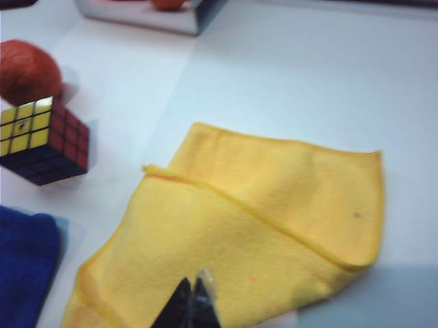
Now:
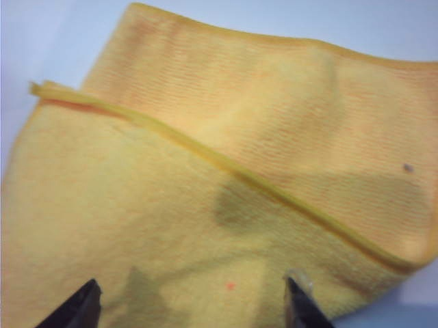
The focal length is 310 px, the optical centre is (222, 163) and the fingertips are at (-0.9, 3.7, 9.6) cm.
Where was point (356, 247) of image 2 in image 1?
[322, 256]
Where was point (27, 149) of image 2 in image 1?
[140, 201]
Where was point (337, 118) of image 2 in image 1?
[313, 185]
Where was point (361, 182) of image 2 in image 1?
[329, 223]
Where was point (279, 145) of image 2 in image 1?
[279, 199]
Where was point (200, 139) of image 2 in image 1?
[234, 196]
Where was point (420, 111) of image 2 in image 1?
[363, 181]
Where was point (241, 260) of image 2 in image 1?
[258, 264]
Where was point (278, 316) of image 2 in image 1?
[279, 297]
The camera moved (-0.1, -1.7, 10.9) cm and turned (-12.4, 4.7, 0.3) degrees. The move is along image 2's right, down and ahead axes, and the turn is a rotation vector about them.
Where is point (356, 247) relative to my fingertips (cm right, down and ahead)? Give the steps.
Match in image 1: (322, 256)
Lens distortion: small
Without the rotation = (322, 256) rotated by (12.4, -4.7, -0.3) degrees = (292, 185)
Shift in x = 292 − 356 = -64 px
Pixels from centre = 292 − 222 = 70 px
Depth = (focal length × move right − pixels from centre × move ahead) / shift = (310 × (-0.1) − 70 × 10.9) / (-64) = (-31 − 763) / (-64) = -794 / (-64) = 12.4 cm
Right of the camera = (x − centre x) × depth / focal length = (356 − 222) × 12.4 / 310 = 5.4 cm
Down from the camera = (y − centre y) × depth / focal length = (247 − 163) × 12.4 / 310 = 3.4 cm
Offset = (right, down, depth) − fingertips = (5.4, 3.4, 12.4) − (-0.9, 3.7, 9.6) = (6.3, -0.3, 2.8) cm
Between the fingers? no
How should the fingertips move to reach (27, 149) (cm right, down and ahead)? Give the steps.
Match in image 1: (140, 201)
Lens distortion: small
Without the rotation = (140, 201) rotated by (12.4, -4.7, -0.3) degrees = (112, 134)
Shift in x = 112 − 27 = 85 px
Pixels from centre = 112 − 222 = -110 px
Depth = (focal length × move right − pixels from centre × move ahead) / shift = (310 × (-0.1) − (-110) × 10.9) / 85 = (-31 − (-1199)) / 85 = 1168 / 85 = 13.7 cm
Right of the camera = (x − centre x) × depth / focal length = (27 − 222) × 13.7 / 310 = -8.6 cm
Down from the camera = (y − centre y) × depth / focal length = (149 − 163) × 13.7 / 310 = -0.6 cm
Offset = (right, down, depth) − fingertips = (-8.6, -0.6, 13.7) − (-0.9, 3.7, 9.6) = (-7.7, -4.3, 4.1) cm
Between the fingers? no
